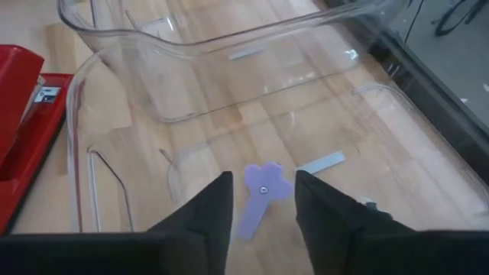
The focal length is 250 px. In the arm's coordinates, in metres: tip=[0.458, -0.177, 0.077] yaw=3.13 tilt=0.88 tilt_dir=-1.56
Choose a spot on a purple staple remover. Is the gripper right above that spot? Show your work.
Purple staple remover: pixel (262, 193)
Where the gripper would land: (260, 215)
Offset right in the picture ≈ 0.002 m
Offset up in the picture ≈ 0.016 m
Picture right, in the arm's axes = (cos(yaw), sin(yaw)) = (cos(3.13), sin(3.13)) = (-1.000, 0.012)
Picture up, in the arm's axes = (-sin(yaw), cos(yaw)) = (-0.012, -1.000)
Move = offset right · picture right + offset up · picture up = 0.002 · (-1.000, 0.012) + 0.016 · (-0.012, -1.000) = (-0.002, -0.016) m
Goal = tip + move = (0.458, -0.177) + (-0.002, -0.016) = (0.456, -0.193) m
Distance to move = √((-0.002)² + (-0.016)²) = 0.016 m
Lined up (within 0.02 m)? 0.016 < 0.02, so yes
